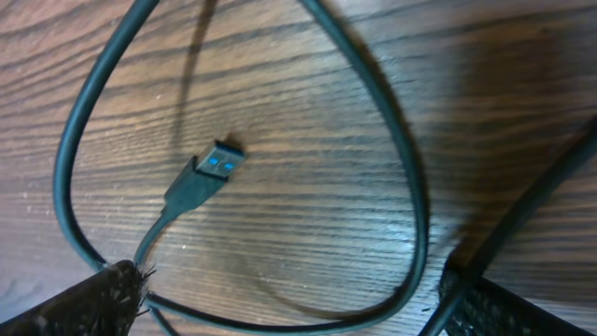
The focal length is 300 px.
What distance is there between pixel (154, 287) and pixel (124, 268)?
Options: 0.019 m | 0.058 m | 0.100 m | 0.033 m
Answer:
0.100 m
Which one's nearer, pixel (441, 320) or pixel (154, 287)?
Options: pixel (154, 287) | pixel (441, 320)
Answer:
pixel (441, 320)
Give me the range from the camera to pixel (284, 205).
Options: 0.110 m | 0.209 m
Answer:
0.110 m
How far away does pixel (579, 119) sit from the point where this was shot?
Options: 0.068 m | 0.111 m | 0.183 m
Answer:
0.068 m
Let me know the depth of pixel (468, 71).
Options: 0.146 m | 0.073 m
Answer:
0.073 m
